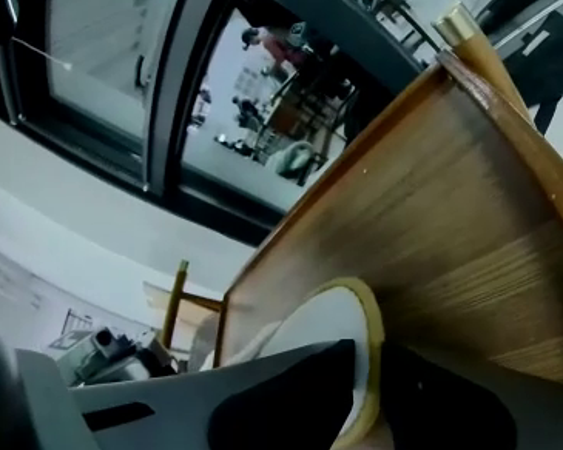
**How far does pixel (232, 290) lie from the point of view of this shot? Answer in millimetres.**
564 mm

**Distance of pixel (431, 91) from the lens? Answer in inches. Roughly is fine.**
6 in

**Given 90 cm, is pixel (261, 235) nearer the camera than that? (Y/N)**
N

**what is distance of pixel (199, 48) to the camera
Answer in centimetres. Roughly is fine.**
53 cm

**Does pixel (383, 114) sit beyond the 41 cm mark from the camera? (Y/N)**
N

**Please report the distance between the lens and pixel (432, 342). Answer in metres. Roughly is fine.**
0.08 m

